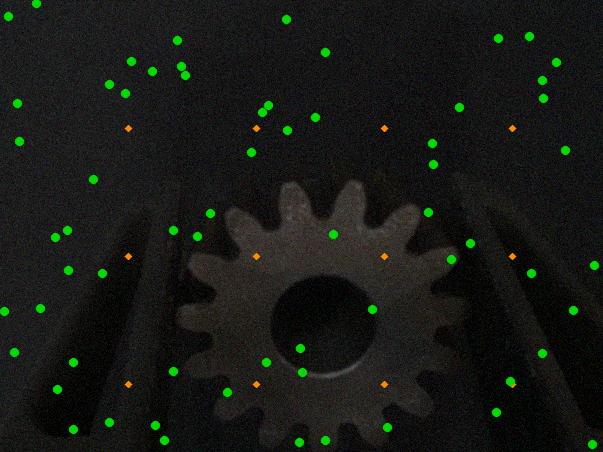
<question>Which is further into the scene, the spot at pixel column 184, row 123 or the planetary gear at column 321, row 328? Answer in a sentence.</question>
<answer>For the spot at pixel column 184, row 123 versus the planetary gear at column 321, row 328, the deeper object is the spot at pixel column 184, row 123.</answer>
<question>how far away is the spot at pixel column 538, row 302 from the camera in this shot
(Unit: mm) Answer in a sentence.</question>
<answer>The spot at pixel column 538, row 302 has a depth from the camera of 99 mm.</answer>
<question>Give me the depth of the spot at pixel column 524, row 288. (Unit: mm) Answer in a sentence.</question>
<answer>Measured from the camera, the spot at pixel column 524, row 288 is 102 mm away.</answer>
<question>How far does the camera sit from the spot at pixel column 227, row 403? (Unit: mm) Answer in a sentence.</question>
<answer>The spot at pixel column 227, row 403 lies at roughly 109 mm from the camera.</answer>
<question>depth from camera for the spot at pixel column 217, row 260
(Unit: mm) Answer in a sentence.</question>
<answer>Relative to the camera, the spot at pixel column 217, row 260 sits at a depth of 104 mm.</answer>
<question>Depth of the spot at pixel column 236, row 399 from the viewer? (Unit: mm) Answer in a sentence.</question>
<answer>By my estimate, the spot at pixel column 236, row 399 is 108 mm from the camera.</answer>
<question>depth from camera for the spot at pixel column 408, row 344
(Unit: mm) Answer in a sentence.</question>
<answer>In camera coordinates, the spot at pixel column 408, row 344 has a depth of 108 mm.</answer>
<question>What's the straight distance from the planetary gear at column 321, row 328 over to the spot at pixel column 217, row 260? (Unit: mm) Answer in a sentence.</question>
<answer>Measured point to point, the planetary gear at column 321, row 328 and the spot at pixel column 217, row 260 are 23 mm apart.</answer>
